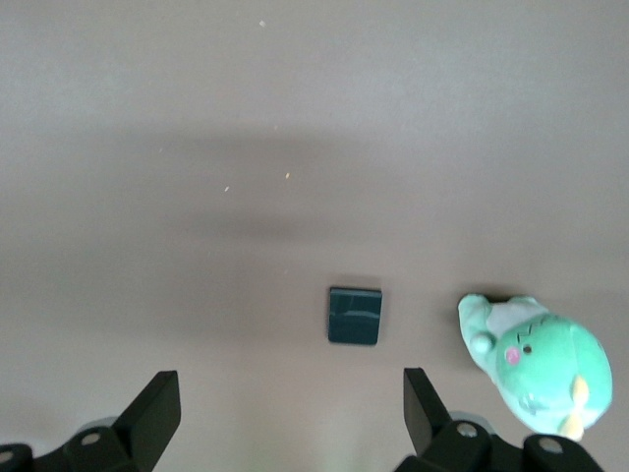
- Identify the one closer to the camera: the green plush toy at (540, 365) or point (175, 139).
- The green plush toy at (540, 365), it seems.
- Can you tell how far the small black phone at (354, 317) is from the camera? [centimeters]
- Around 52.6 cm.
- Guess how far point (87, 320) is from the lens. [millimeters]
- About 576 mm.
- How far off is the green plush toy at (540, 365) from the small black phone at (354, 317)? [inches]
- I'd say 9.1 in.
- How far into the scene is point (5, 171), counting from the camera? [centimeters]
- 51.3 cm, roughly.
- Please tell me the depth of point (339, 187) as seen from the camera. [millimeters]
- Roughly 486 mm from the viewpoint.
